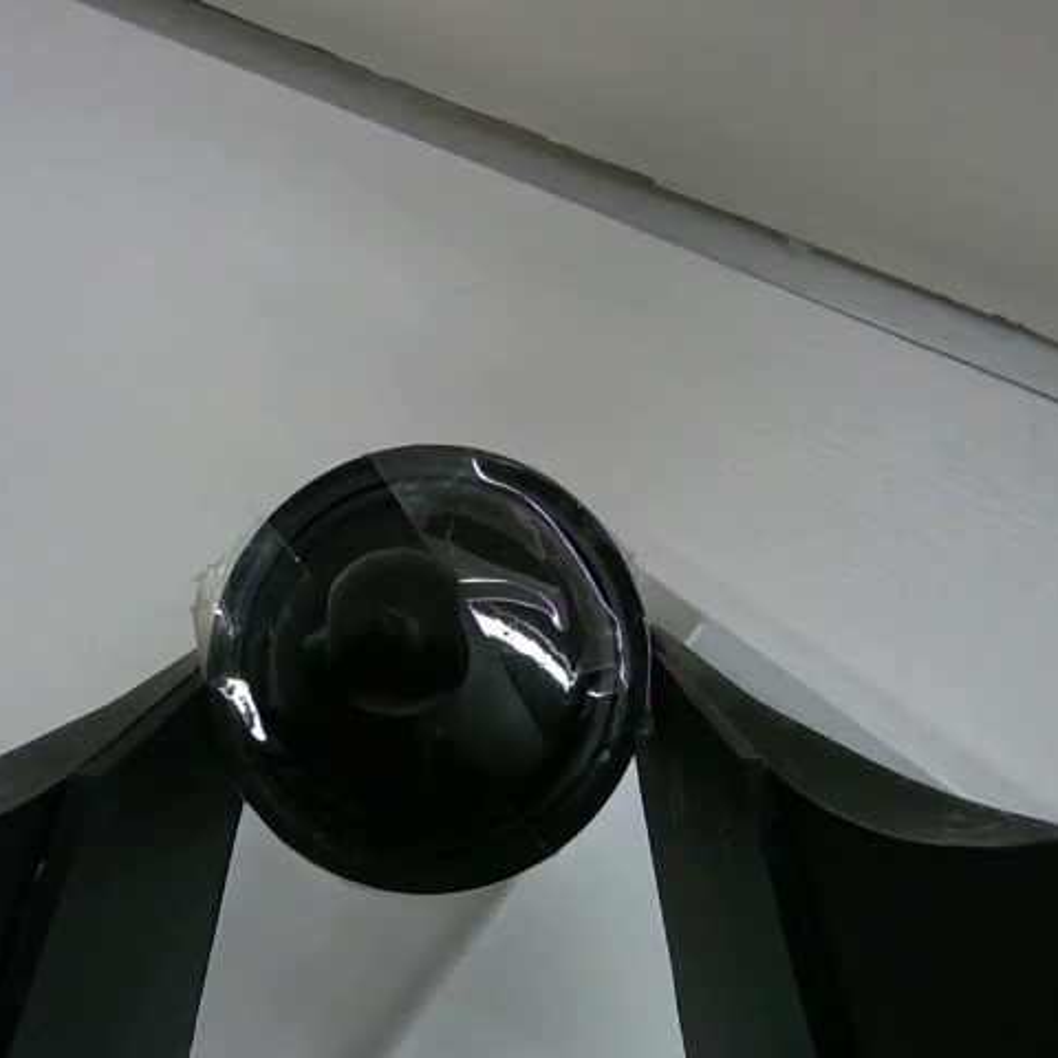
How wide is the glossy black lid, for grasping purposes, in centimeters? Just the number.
5.9
